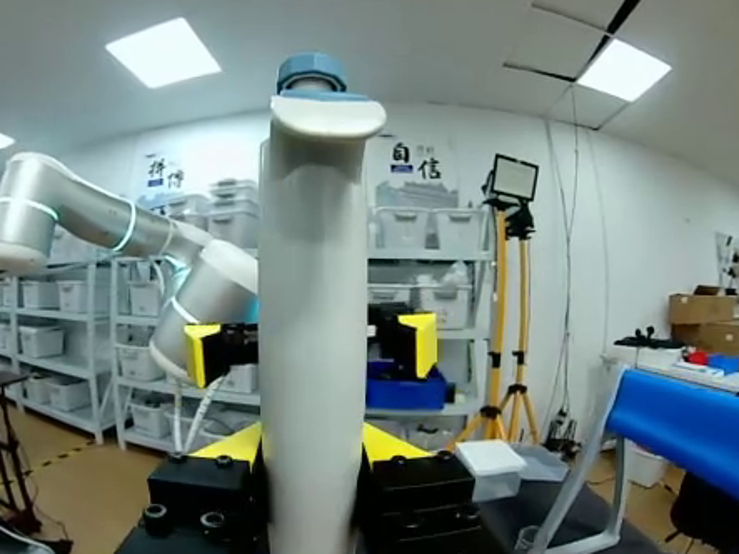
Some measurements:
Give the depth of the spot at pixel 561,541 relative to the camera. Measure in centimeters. 34.4 cm
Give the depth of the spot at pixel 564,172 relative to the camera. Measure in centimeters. 248.8 cm
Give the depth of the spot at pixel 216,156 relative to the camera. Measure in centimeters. 249.3 cm
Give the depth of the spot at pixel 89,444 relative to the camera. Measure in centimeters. 168.2 cm
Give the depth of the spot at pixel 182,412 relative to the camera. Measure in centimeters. 189.7 cm
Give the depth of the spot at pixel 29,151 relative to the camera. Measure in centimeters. 221.7 cm
